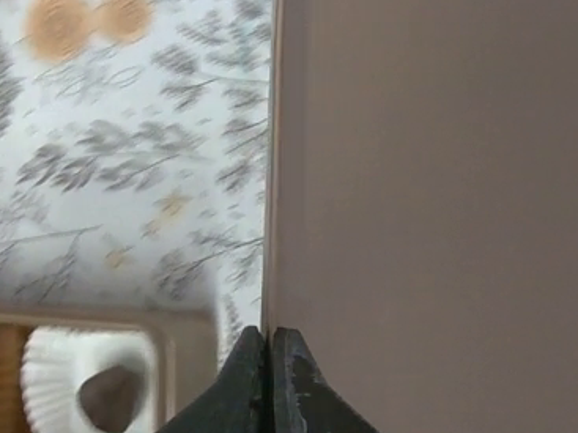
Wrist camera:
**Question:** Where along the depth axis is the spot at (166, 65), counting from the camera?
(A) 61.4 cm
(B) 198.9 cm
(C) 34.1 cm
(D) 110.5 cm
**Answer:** (C) 34.1 cm

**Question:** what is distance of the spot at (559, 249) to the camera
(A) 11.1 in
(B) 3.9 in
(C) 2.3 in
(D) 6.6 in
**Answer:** (D) 6.6 in

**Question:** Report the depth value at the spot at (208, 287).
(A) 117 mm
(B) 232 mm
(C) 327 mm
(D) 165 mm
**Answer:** (C) 327 mm

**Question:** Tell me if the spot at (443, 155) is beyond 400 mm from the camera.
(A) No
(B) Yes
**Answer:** (A) No

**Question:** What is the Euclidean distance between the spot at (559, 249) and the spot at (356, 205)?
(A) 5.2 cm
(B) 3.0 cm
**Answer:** (A) 5.2 cm

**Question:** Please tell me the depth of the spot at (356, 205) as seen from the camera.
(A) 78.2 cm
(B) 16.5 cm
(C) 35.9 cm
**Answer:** (B) 16.5 cm

